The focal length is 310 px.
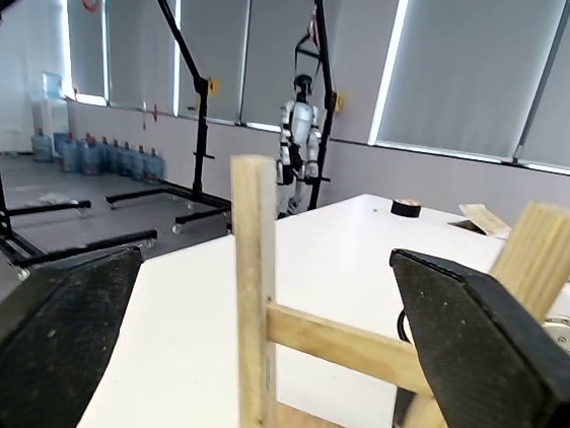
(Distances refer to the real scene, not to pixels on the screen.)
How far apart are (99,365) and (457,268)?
9.0cm

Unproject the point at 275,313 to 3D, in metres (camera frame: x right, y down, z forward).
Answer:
(-0.005, 0.048, 0.146)

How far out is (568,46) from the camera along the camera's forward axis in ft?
5.992

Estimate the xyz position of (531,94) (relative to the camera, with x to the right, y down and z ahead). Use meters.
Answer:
(1.484, -0.713, 1.948)

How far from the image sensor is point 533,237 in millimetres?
116

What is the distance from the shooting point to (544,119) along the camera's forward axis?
6.370 feet

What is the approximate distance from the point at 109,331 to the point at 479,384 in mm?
84

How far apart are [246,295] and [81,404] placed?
0.078 meters

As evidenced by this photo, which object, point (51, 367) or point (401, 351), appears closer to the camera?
point (51, 367)

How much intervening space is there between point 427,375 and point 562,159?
8.194 feet

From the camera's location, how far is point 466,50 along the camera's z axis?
2.071 meters

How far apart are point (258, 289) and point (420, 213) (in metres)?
1.225

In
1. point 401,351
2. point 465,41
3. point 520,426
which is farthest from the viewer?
point 465,41

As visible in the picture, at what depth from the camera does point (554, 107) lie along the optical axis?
6.260ft

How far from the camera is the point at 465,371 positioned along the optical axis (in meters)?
0.062

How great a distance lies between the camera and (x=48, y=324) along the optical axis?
2.17 inches

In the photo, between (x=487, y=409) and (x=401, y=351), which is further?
(x=401, y=351)

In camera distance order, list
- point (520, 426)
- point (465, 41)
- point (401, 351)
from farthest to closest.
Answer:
1. point (465, 41)
2. point (401, 351)
3. point (520, 426)

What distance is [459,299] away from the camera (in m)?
0.066

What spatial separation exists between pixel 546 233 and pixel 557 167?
243.2cm

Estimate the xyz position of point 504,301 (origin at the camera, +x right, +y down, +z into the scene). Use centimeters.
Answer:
(4.4, 1.8, 6.2)

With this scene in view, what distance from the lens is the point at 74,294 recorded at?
0.064 m
